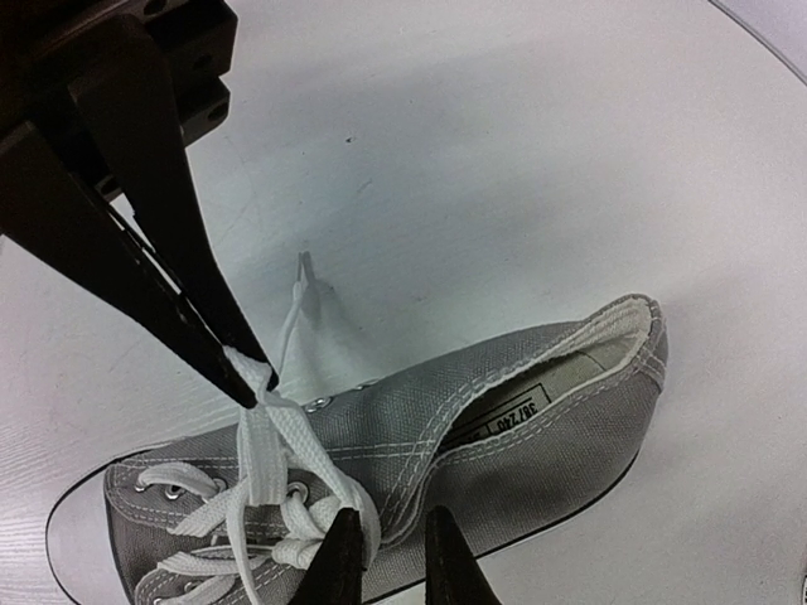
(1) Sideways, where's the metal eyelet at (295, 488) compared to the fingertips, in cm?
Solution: Should be 2.9 centimeters left.
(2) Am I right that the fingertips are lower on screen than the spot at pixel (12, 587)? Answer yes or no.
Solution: No.
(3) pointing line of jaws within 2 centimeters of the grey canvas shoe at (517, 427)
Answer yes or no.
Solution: no
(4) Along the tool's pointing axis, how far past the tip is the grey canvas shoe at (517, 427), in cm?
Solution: Approx. 3.0 centimeters.
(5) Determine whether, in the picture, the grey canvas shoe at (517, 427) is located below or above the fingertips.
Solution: In the picture, the grey canvas shoe at (517, 427) is above the fingertips.
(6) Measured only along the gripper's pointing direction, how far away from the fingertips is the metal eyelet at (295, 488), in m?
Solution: 0.015 meters more.
